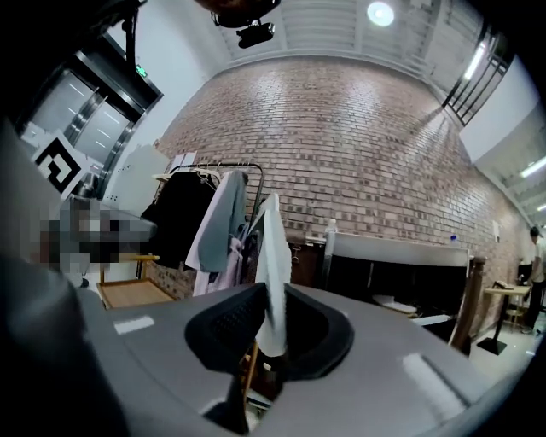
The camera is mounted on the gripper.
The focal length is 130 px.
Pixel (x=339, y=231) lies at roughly 0.847 m from the camera.
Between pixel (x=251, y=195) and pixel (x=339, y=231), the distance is 0.747 m.
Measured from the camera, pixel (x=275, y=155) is 1.125 m away.
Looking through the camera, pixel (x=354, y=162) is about 0.964 m away.
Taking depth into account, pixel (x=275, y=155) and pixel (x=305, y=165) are 0.294 m apart.
